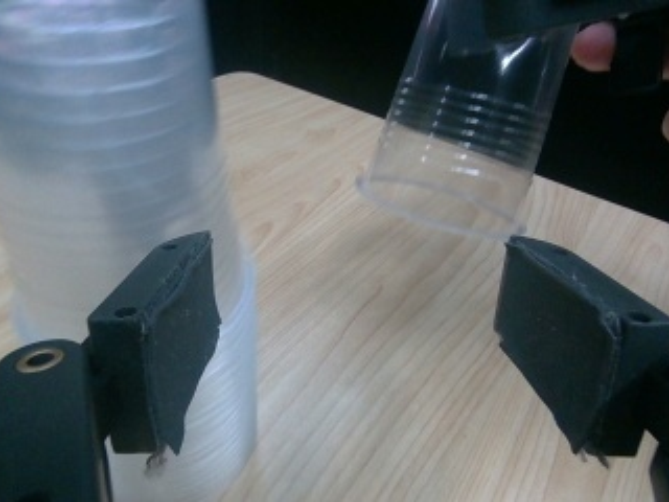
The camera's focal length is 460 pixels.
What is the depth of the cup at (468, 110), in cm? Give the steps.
Physical size ≈ 6.1 cm
Edge pixels: (434, 224), (490, 38)
Size in the image = √((490 - 434)² + (224 - 38)²) = 194 px
Depth = focal length · physical size / size in the image = 460 · 6.1 / 194 = 14.5 cm
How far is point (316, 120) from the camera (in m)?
0.472
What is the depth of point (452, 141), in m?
0.151
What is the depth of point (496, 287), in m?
0.289
